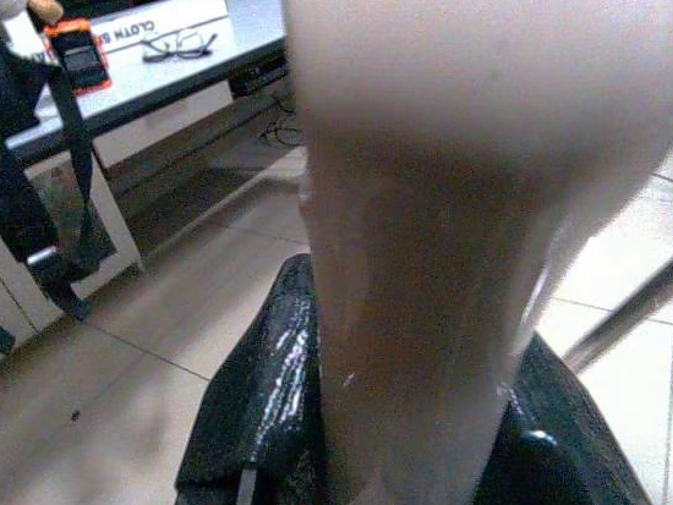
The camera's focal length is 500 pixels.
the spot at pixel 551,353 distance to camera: 69 millimetres
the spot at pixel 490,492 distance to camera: 62 millimetres
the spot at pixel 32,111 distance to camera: 543 millimetres
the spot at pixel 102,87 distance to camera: 651 millimetres
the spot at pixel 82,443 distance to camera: 971 millimetres
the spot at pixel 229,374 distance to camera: 65 millimetres
